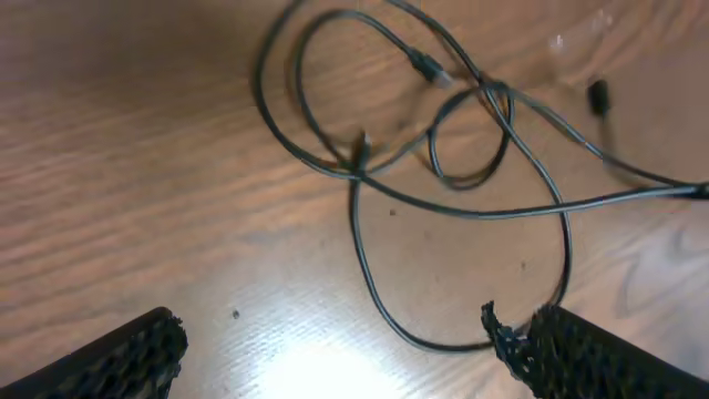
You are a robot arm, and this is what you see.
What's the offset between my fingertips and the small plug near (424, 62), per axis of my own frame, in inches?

Your fingertips get to the small plug near (424, 62) if you move the hand 2.0 in right, 1.8 in up and 8.8 in forward.

